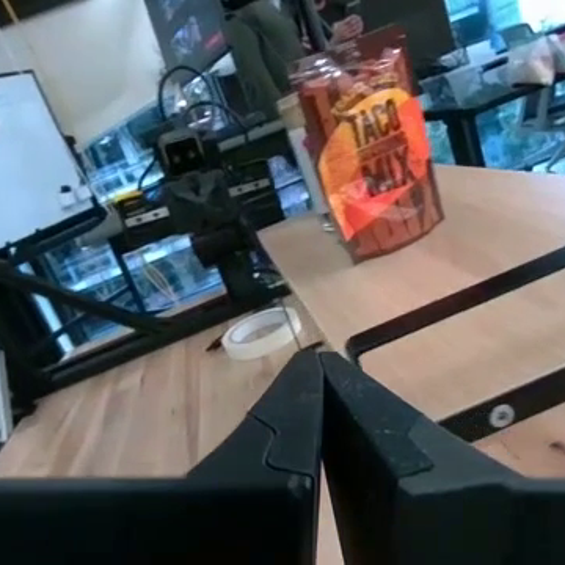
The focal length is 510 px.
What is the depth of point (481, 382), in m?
0.17
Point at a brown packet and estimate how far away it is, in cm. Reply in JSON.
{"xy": [368, 140], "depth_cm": 29.8}
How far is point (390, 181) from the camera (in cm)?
31.0
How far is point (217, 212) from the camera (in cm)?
57.9
